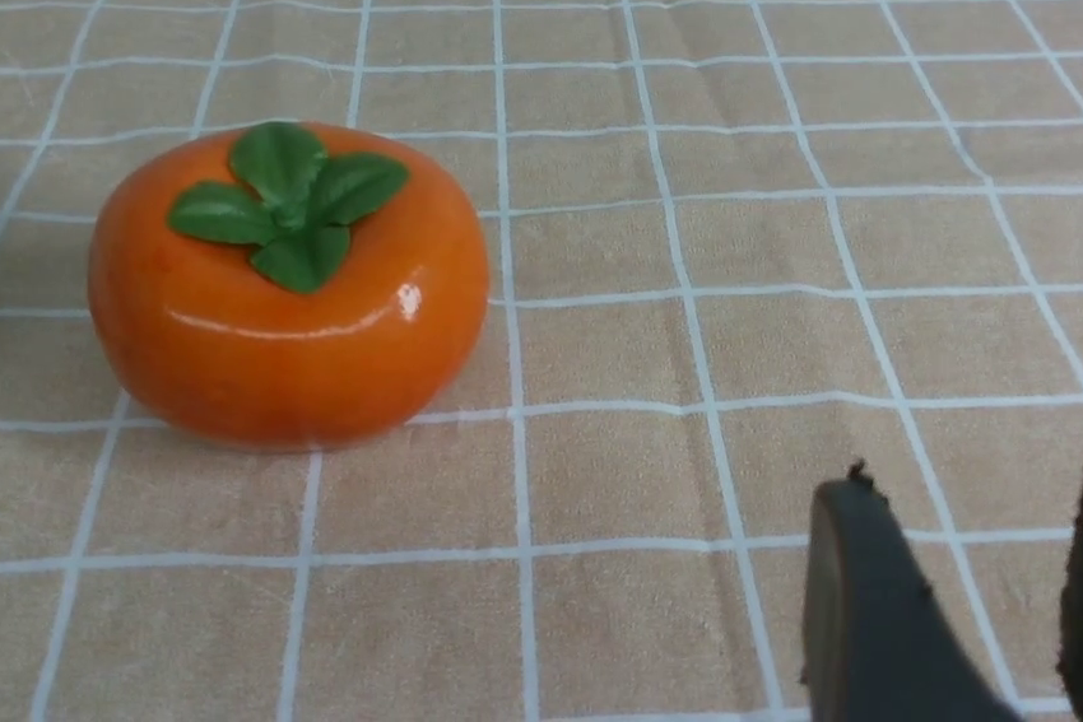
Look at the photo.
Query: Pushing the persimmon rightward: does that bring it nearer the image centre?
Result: Yes
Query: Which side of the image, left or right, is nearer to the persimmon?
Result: Left
